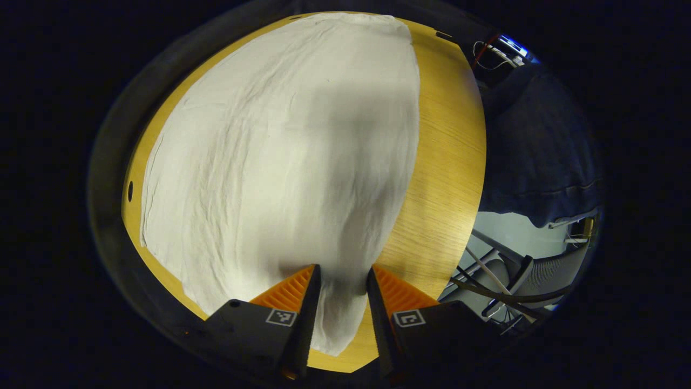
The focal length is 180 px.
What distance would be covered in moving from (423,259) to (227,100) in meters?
0.302

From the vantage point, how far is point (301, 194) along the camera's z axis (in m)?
0.146

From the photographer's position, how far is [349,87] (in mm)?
146

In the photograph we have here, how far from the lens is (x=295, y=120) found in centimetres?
14.5

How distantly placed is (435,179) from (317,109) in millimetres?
137

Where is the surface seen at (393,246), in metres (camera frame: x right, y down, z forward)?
(0.044, 0.051, 0.150)

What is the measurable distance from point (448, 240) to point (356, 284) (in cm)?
10.6

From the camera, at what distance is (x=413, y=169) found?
0.484 feet

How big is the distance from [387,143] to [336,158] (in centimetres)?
4.9

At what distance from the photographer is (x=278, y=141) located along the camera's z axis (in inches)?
5.75

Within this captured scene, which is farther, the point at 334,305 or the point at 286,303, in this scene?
the point at 334,305

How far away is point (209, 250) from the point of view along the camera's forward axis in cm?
14.3

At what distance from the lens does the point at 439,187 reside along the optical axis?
147mm

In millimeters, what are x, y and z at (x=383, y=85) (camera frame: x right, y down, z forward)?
(40, -138, 146)

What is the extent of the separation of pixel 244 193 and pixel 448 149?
0.208 metres

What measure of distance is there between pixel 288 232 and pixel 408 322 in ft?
0.411

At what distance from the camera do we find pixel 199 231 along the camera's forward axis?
0.465ft

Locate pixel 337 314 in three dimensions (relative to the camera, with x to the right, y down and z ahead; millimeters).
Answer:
(-9, 142, 146)

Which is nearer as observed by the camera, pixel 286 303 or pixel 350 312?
pixel 286 303

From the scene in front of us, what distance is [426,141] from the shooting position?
0.147m
